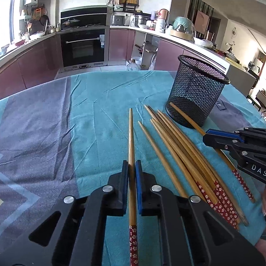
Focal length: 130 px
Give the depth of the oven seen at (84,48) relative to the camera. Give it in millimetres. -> It's roughly 1662 mm from the lens.
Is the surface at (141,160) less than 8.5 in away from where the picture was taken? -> yes
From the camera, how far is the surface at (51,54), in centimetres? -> 131.3 cm or so.
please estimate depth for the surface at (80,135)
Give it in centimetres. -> Maybe 15.6 cm.
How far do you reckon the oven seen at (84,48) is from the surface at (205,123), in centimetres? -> I'd say 225.1 cm.
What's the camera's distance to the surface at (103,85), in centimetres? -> I'd say 23.6 cm.
